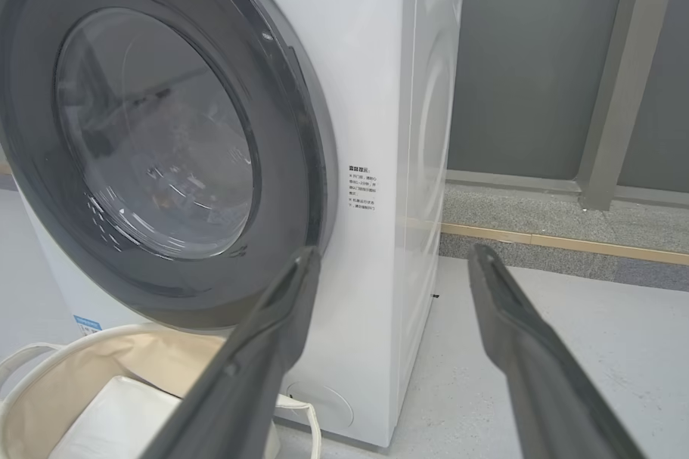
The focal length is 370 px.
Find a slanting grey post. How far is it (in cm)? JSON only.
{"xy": [618, 82], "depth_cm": 105.4}
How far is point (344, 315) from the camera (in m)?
0.47
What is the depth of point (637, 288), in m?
1.02
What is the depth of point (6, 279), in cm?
99.9
